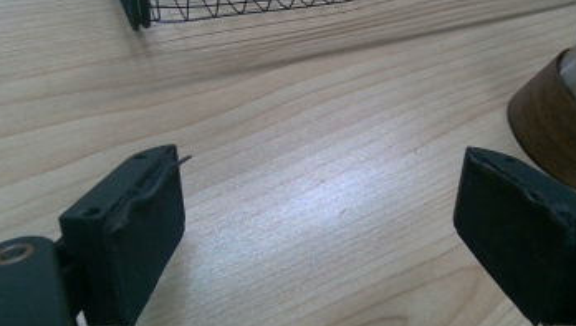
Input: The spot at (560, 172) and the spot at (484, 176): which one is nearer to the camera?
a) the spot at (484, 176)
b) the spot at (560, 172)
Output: a
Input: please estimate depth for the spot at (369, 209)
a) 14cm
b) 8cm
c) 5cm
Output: a
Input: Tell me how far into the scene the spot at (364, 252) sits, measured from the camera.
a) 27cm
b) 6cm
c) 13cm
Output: c
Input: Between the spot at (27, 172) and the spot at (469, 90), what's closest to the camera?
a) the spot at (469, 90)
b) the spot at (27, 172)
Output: b
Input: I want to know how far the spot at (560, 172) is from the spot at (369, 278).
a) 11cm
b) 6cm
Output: a
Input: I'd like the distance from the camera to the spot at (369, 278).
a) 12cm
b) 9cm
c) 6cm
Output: a
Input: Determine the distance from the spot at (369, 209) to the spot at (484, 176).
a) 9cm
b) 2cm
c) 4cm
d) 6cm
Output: d
